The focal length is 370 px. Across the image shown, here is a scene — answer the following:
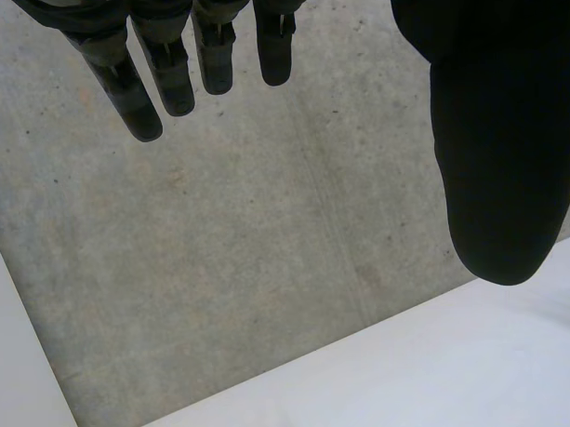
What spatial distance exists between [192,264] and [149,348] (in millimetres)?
173

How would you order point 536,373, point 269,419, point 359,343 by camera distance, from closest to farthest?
point 536,373, point 269,419, point 359,343

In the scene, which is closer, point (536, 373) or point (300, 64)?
point (536, 373)

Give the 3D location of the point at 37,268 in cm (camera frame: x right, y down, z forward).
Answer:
(-43.1, 9.6, 63.2)

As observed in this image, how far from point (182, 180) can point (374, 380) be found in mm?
471

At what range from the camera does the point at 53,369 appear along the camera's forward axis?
0.639 metres

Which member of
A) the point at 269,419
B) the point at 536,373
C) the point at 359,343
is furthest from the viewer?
the point at 359,343

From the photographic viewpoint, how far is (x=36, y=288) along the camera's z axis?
0.632 meters

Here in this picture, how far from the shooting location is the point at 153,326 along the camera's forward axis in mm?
666

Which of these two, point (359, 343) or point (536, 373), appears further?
point (359, 343)

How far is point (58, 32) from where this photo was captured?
630 millimetres

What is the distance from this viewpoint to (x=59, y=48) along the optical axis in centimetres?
63.1

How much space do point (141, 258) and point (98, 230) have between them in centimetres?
9.0

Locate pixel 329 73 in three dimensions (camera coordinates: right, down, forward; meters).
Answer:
(0.086, -0.270, 0.710)

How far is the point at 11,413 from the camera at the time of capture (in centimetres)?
50.5

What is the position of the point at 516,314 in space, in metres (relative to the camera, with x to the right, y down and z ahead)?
(0.379, 0.166, 0.588)

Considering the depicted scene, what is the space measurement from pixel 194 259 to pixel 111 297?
16.2 cm

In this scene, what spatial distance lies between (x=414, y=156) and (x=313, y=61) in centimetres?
27.5

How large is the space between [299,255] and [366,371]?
9.34 inches

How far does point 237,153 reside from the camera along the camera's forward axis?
684 millimetres

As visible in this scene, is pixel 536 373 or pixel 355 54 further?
pixel 355 54

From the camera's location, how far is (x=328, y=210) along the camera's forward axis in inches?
28.14

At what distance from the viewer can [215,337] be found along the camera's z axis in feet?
2.245
